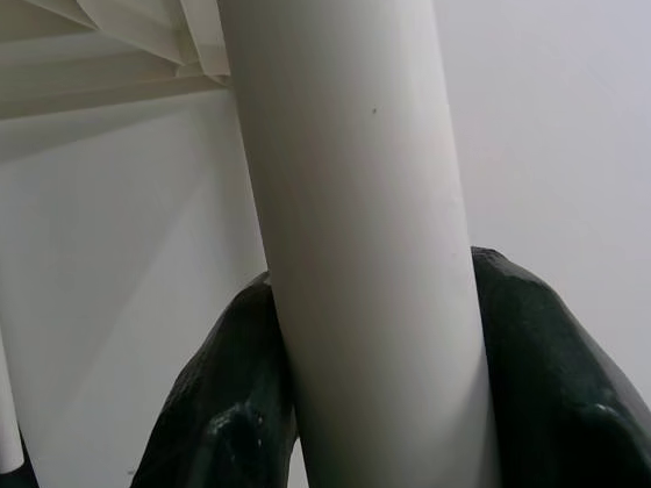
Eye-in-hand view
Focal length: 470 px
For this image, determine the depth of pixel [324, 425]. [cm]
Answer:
6.8 cm
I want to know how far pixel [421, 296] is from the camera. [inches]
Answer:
2.5 in
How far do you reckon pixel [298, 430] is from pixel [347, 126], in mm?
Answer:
47 mm
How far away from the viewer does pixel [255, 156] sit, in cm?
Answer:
6.7 cm
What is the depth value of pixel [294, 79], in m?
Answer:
0.061 m
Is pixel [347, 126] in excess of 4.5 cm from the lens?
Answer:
yes
